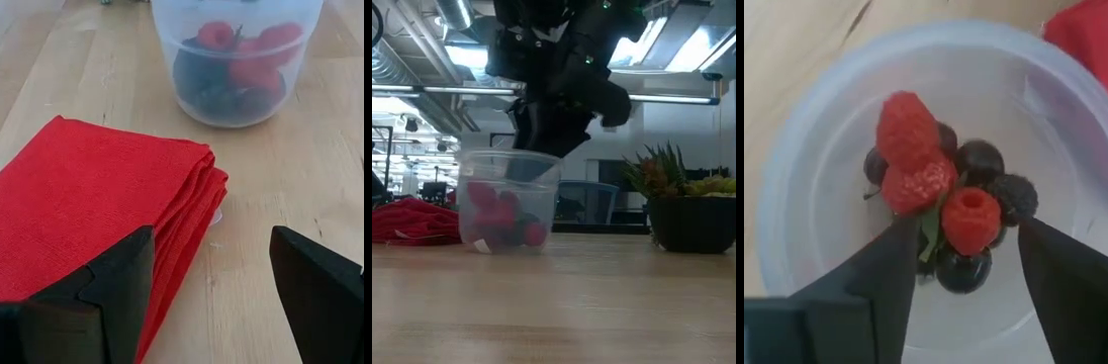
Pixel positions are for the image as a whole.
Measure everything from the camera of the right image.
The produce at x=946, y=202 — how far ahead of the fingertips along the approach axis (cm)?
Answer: Still 1.4 centimeters.
